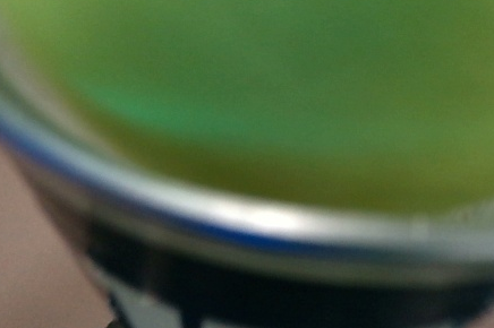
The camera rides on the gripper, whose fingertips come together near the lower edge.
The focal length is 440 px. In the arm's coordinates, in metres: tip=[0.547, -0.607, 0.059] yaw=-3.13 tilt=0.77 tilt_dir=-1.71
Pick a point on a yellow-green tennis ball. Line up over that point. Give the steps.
Yellow-green tennis ball: pixel (380, 43)
Spot straight below the gripper: (271, 324)
Offset right in the image: about 0.039 m
Offset up in the image: about 0.100 m
Image right, in the arm's axes = (cos(yaw), sin(yaw)) = (cos(-3.13), sin(-3.13)) = (-1.000, -0.012)
Image up, in the arm's axes = (-sin(yaw), cos(yaw)) = (0.012, -1.000)
Move = offset right * image right + offset up * image up = 0.039 * (-1.000, -0.012) + 0.100 * (0.012, -1.000) = (-0.038, -0.100) m
Target = tip + move = (0.547, -0.607) + (-0.038, -0.100) = (0.509, -0.707) m
Distance to move = sqrt((-0.038)^2 + (-0.100)^2) = 0.107 m
Lined up already (within 0.02 m)? 0.107 >= 0.02, so no
